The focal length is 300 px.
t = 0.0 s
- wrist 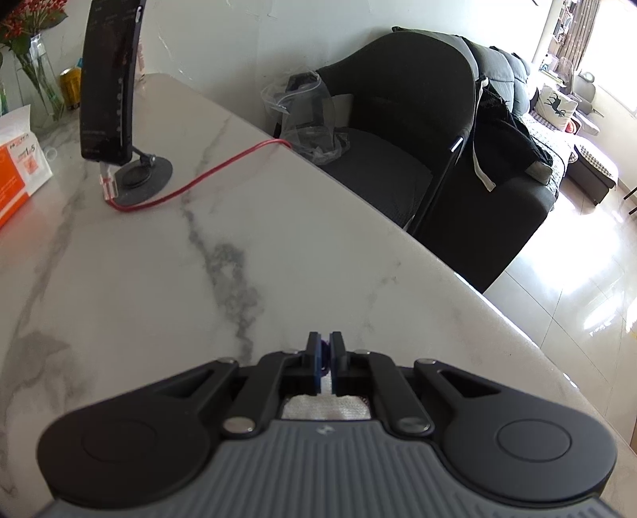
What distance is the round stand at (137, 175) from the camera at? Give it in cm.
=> approx. 25.6 cm
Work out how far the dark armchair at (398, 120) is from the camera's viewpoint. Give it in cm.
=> approx. 85.4 cm
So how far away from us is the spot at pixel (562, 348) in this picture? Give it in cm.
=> approx. 104.3 cm
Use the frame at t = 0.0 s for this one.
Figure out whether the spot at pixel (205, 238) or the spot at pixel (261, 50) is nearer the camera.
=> the spot at pixel (205, 238)
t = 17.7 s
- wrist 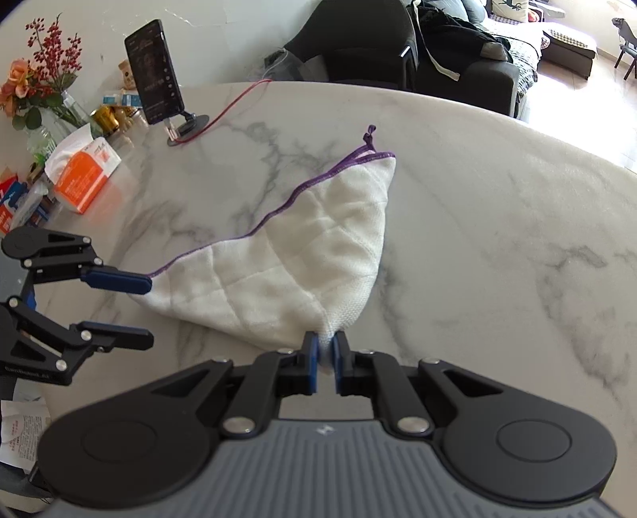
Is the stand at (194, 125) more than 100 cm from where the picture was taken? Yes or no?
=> no
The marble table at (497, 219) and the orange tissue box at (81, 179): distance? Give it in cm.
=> approx. 60.8 cm
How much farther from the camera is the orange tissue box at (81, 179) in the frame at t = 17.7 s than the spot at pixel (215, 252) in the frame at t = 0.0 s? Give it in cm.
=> 15.4 cm
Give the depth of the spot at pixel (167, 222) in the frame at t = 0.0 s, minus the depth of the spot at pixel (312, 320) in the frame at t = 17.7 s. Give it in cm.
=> 7.6 cm
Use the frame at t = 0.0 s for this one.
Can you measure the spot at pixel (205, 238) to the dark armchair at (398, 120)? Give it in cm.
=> approx. 83.7 cm
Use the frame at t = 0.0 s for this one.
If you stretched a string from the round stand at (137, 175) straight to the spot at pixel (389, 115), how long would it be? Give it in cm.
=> approx. 83.6 cm
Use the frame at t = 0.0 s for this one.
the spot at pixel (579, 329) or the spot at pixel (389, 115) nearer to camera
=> the spot at pixel (389, 115)
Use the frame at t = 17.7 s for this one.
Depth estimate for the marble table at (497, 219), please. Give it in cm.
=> approx. 20.3 cm
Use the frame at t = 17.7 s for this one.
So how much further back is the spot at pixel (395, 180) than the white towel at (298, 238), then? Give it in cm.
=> approx. 5.5 cm
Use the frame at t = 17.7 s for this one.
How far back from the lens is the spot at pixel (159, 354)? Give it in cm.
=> approx. 21.2 cm
